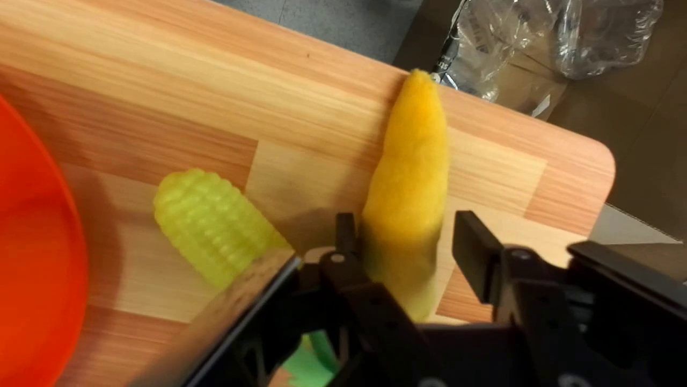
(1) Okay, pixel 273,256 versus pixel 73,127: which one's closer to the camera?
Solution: Pixel 273,256
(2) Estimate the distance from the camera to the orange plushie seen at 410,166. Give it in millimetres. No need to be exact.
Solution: 157 mm
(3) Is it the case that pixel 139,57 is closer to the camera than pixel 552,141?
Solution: Yep
